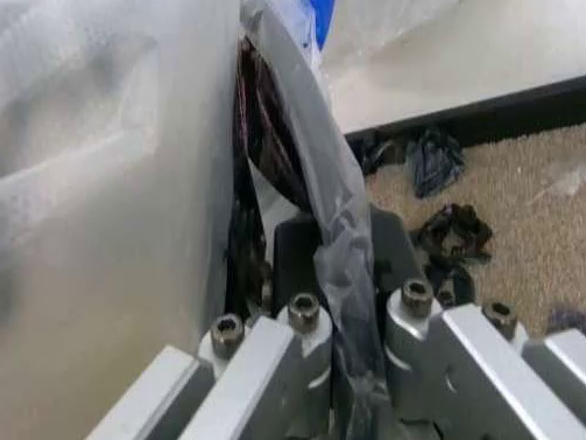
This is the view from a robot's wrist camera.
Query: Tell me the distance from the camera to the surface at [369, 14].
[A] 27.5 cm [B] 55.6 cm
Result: A
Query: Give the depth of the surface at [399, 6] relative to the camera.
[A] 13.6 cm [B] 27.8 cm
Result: B
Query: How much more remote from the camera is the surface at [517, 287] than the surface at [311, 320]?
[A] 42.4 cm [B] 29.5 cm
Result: B
